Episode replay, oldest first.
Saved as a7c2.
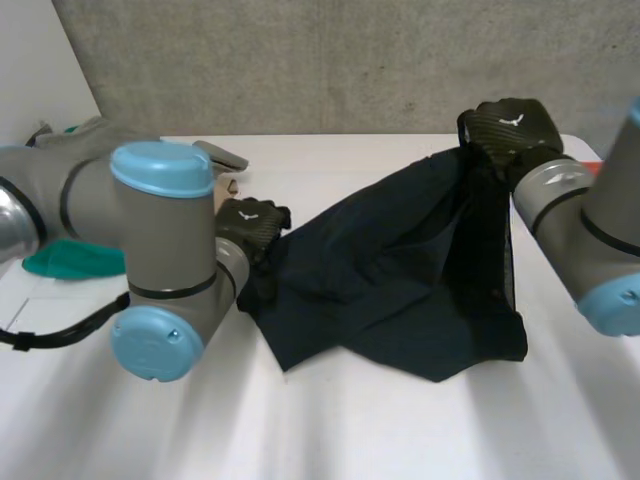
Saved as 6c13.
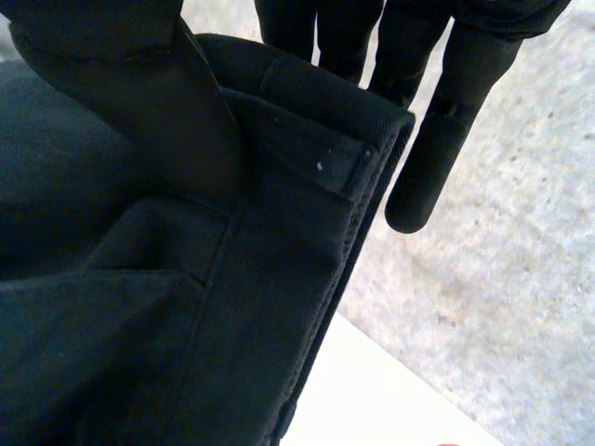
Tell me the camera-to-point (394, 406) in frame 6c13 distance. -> The distance from the camera to point (394, 406) in frame 6c13 is 50.5 centimeters.
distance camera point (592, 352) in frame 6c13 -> In camera coordinates, point (592, 352) in frame 6c13 has a depth of 53.4 centimeters.
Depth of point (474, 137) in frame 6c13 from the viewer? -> The camera sees point (474, 137) in frame 6c13 at a depth of 55.3 centimeters.
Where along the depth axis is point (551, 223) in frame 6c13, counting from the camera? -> The depth of point (551, 223) in frame 6c13 is 53.1 centimeters.
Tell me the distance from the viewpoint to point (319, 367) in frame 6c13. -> From the lens, point (319, 367) in frame 6c13 is about 47.8 centimeters away.
